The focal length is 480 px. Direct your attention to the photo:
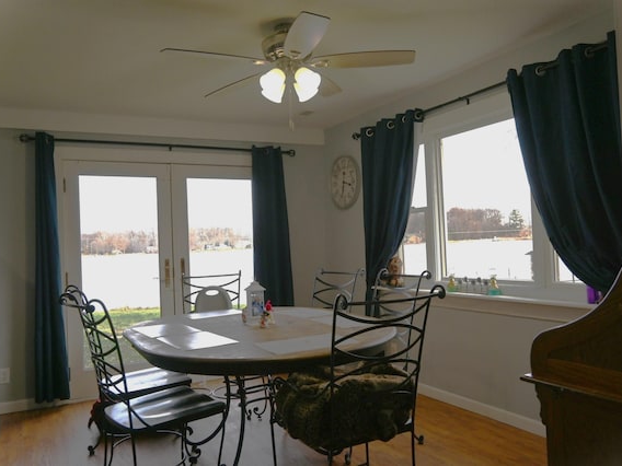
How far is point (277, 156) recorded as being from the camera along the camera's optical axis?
15.7ft

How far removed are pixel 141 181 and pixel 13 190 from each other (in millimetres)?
977

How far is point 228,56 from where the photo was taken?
235 centimetres

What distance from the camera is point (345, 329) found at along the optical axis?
2.38 meters

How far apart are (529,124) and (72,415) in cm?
376

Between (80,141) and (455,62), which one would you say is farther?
(80,141)

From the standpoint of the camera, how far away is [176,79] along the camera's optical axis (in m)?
3.32

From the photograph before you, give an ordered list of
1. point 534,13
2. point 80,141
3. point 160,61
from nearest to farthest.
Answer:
point 534,13
point 160,61
point 80,141

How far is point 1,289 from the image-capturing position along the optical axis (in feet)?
12.7

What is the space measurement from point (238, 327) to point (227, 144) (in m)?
2.59

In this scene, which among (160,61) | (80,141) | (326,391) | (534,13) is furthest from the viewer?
(80,141)

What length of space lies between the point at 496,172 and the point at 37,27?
2810 mm

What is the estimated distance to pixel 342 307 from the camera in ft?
5.89

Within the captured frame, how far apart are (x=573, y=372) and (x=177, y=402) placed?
5.81ft

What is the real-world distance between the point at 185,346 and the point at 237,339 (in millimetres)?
234

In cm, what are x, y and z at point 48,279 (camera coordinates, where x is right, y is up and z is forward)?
(-206, -37, 386)

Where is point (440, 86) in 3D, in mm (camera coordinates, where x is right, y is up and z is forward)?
(963, 1084, 3565)

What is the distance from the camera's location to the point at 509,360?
2999 mm

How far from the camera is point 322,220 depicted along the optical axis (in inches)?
200

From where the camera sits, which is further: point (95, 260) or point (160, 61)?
point (95, 260)

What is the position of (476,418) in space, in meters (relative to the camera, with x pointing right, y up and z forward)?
(1.09, -1.22, 3.15)

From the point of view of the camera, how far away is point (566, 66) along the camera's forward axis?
253 centimetres
